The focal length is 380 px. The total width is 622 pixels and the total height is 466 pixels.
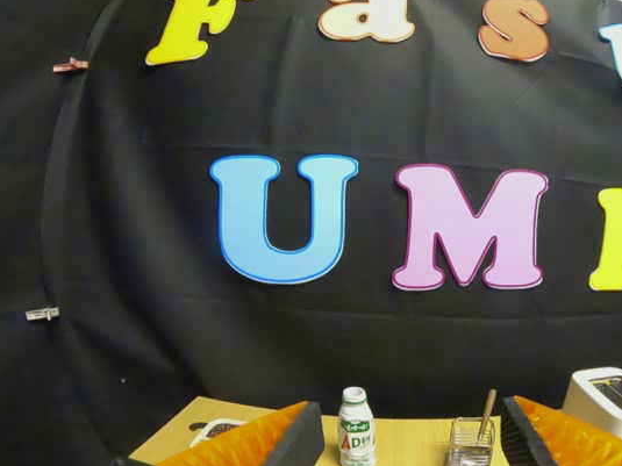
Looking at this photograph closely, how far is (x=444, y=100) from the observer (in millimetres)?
802

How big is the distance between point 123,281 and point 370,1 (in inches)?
41.33

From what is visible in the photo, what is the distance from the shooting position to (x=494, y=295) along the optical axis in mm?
783

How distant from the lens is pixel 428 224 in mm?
811

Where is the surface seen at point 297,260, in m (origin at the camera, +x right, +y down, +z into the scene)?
(-0.033, 0.072, 0.848)

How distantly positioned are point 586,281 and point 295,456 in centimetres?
93.3

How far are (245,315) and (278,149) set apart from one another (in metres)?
0.445

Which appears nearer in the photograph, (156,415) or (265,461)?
(265,461)

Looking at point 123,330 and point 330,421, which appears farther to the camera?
point 123,330

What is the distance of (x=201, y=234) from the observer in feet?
2.865

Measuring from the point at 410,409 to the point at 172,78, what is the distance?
117.3 centimetres

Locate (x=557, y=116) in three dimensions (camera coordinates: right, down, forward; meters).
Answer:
(0.604, -0.346, 0.748)

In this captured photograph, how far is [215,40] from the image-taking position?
89.3 centimetres

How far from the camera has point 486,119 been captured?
78.5cm

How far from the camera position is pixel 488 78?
30.73 inches

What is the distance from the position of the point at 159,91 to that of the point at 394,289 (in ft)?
2.816

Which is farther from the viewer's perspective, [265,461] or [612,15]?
[612,15]

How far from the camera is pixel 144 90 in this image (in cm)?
91.4

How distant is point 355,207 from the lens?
32.93 inches

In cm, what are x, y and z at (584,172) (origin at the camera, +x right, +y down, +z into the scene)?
(67.2, -18.0, 73.7)

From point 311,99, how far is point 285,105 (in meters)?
0.064
